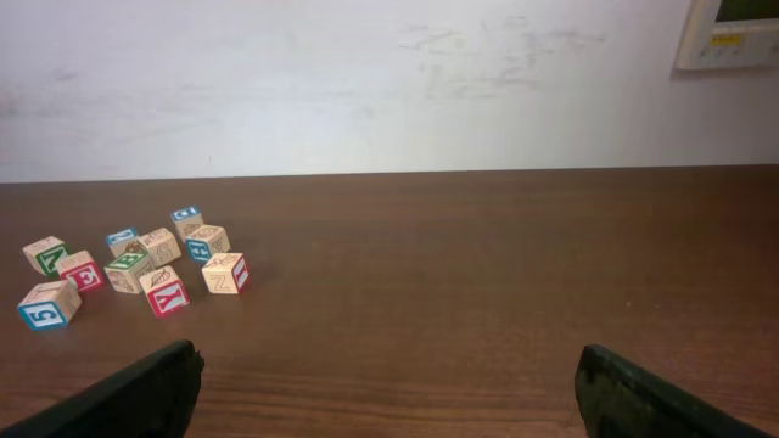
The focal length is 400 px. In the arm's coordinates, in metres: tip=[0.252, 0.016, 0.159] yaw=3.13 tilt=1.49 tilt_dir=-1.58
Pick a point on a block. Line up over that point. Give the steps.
Block: at (50, 304)
Spot straight below the gripper: below the picture
Offset right in the picture ~ -0.314 m
Offset up in the picture ~ 0.203 m
Picture right, in the arm's axes = (cos(yaw), sin(yaw)) = (cos(3.13), sin(3.13)) = (-1.000, 0.012)
Picture up, in the arm's axes = (-sin(yaw), cos(yaw)) = (-0.012, -1.000)
Move = offset right * picture right + offset up * picture up = -0.314 * (-1.000, 0.012) + 0.203 * (-0.012, -1.000) = (0.312, -0.207) m
Goal = tip + move = (0.252, 0.016) + (0.312, -0.207) = (0.564, -0.191) m
Distance to move = sqrt(0.312**2 + (-0.207)**2) = 0.374 m
Lined up before moving (within 0.02 m)? 0.374 >= 0.02, so no
